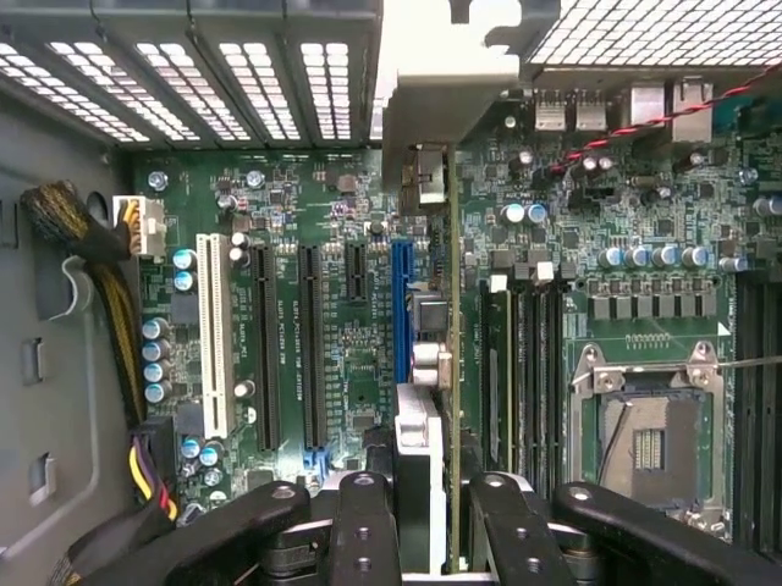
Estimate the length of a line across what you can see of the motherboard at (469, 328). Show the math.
True span ≈ 27.1 cm
Edges: (144, 321), (735, 334)
Apparent span = sqrt((735 - 144)^2 + (334 - 321)^2) = 591 px
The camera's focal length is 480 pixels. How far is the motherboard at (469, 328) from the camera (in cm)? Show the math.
Depth = focal length * true span / apparent span = 480 * 27.1 / 591 = 22.0 cm
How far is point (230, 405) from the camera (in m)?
0.21
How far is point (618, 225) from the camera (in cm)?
22.2
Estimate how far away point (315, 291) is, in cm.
21.0
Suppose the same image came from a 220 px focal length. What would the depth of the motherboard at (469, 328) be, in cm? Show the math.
Depth = focal length * true span / apparent span = 220 * 27.1 / 591 = 10.1 cm
